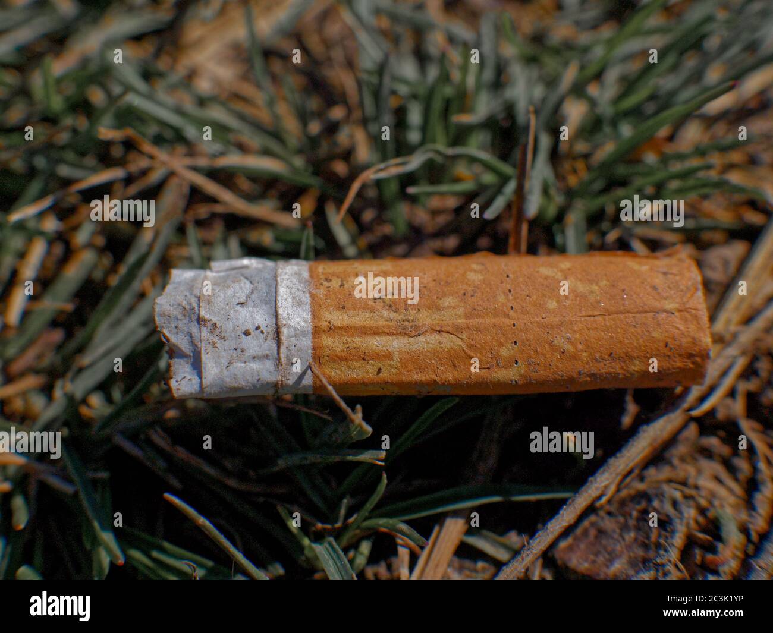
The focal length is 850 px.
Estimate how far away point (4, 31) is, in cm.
7.2
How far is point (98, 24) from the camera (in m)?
0.07
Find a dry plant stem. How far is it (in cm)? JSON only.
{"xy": [201, 180], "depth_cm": 6.7}
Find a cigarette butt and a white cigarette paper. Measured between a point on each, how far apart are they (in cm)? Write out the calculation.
Cigarette butt: at (437, 326), depth ≈ 5.0 cm
White cigarette paper: at (237, 328), depth ≈ 4.9 cm
Gap in the image plane ≈ 1.2 cm
Depth gap = 5.0 - 4.9 = 0.1 cm
Total distance = √(gap in the image plane² + depth gap²) = √(1.2² + 0.1²) = 1.2 cm
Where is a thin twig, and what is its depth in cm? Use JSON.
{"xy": [521, 191], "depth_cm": 6.1}
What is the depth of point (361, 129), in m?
0.07
